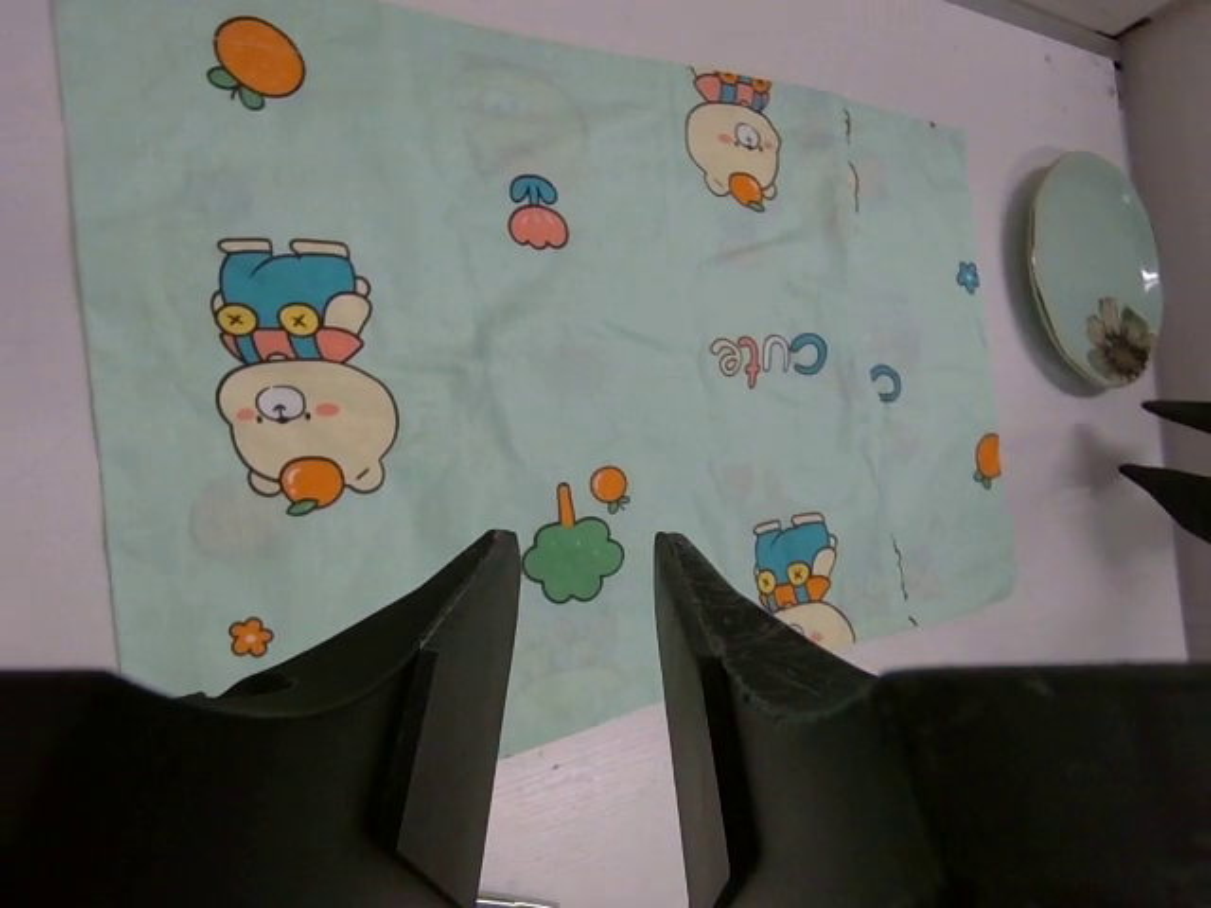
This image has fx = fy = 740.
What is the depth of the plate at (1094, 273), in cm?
64.2
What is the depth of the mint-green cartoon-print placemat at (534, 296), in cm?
38.0
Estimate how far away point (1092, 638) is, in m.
0.604
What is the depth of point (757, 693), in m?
0.069
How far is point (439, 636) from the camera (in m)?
0.090
